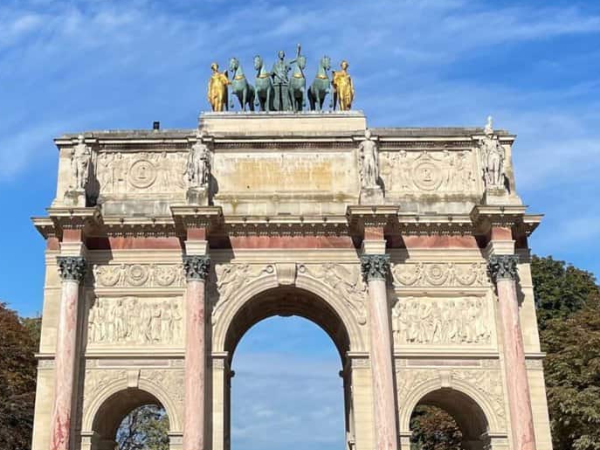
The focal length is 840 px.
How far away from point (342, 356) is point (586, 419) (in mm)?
9745

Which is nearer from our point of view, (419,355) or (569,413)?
(419,355)

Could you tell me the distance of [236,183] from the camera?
29.5 meters

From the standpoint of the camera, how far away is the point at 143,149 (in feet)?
98.0

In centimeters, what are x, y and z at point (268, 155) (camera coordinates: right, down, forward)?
(-113, -247, 2981)

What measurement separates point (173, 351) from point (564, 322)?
21737 mm

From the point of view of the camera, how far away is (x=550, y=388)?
36.0 meters

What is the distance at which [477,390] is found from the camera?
27600 mm

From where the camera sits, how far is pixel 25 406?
42247mm

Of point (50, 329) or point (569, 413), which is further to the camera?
point (569, 413)

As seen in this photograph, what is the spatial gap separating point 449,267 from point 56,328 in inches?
529

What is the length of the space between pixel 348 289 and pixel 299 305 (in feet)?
11.5

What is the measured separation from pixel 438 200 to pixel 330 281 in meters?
4.84

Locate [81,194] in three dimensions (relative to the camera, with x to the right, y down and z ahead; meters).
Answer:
(-7.43, -1.04, 28.11)

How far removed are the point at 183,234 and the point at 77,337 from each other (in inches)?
191

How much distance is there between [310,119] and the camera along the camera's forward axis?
3091 cm

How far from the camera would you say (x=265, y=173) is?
29605 millimetres

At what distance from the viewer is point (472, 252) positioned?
1140 inches

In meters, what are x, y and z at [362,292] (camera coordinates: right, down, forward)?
(2.08, 2.25, 28.24)

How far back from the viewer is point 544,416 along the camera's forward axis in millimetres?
27193
